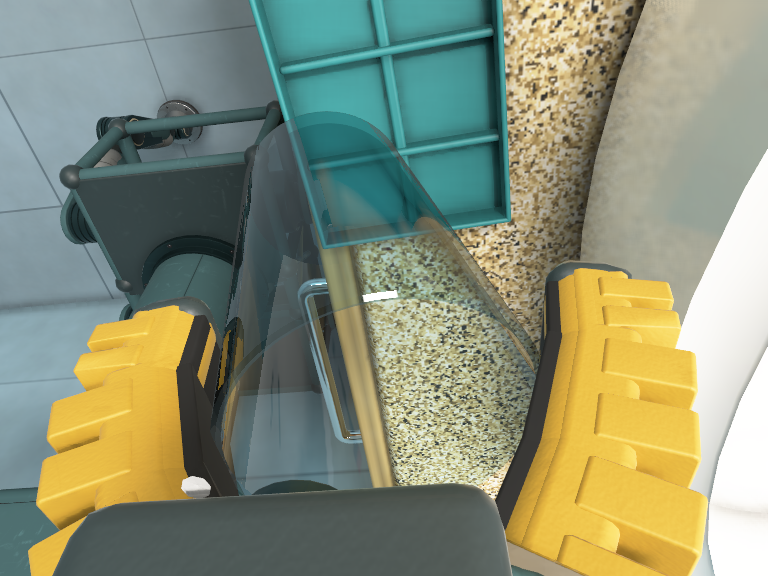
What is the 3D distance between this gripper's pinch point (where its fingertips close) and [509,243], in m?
0.234

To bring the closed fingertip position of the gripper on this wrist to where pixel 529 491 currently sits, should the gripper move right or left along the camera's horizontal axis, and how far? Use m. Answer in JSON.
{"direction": "right", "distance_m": 0.023}

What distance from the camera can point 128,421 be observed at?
0.098 m

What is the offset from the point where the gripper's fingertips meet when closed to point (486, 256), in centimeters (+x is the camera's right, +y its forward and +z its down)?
(6.7, 22.2, -3.5)

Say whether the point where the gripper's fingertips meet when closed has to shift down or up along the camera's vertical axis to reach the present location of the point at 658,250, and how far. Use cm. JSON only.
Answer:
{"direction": "up", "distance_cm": 3.0}

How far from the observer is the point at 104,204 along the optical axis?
0.787 meters

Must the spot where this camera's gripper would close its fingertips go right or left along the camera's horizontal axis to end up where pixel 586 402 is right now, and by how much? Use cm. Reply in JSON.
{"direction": "right", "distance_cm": 3.5}

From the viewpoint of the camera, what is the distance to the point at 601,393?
0.298 feet

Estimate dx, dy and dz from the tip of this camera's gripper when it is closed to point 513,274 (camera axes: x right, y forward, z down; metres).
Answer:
(0.086, 0.231, -0.023)

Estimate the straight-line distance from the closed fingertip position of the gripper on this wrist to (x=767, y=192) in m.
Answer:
0.139

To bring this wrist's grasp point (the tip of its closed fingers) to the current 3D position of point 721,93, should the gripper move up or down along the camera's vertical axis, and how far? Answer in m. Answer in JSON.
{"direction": "up", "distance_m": 0.083}

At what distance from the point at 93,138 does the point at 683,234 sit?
1.334m

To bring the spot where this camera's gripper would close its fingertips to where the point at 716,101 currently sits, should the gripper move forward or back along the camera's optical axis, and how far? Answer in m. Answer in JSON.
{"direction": "forward", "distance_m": 0.065}

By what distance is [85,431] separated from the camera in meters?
0.099

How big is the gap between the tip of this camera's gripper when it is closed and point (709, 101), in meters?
0.160

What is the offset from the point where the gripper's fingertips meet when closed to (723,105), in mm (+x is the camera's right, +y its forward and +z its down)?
(119, 61, -78)

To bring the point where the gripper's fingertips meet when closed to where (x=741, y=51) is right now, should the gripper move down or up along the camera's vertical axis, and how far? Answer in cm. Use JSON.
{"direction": "up", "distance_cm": 9.4}

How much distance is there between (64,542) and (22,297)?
1751 millimetres

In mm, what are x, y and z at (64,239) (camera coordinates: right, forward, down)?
(-826, 1419, -125)

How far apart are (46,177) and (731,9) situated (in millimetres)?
1462
